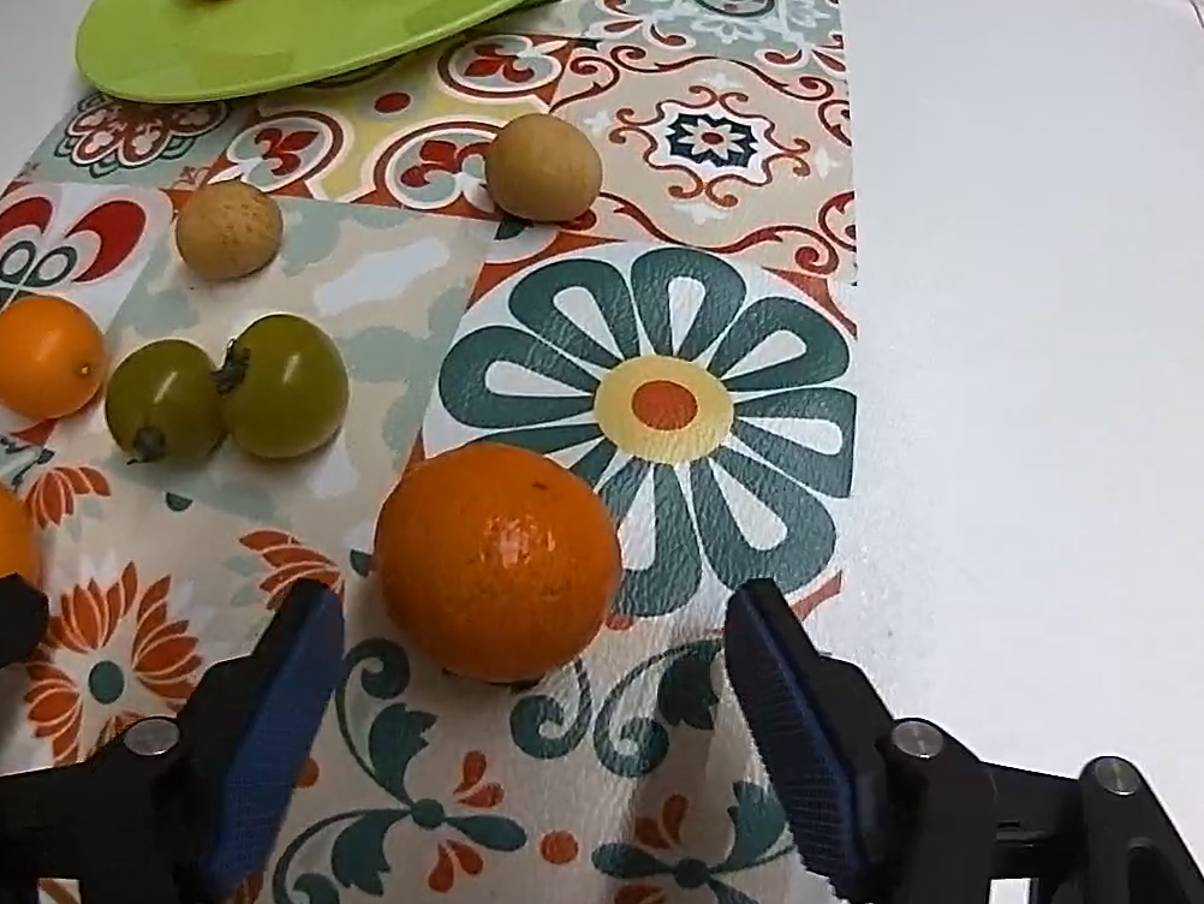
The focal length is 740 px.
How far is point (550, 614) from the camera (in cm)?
10.7
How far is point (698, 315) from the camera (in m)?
0.170
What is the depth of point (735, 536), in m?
0.142
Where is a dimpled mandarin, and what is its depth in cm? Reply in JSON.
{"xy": [500, 561], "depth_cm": 10.8}
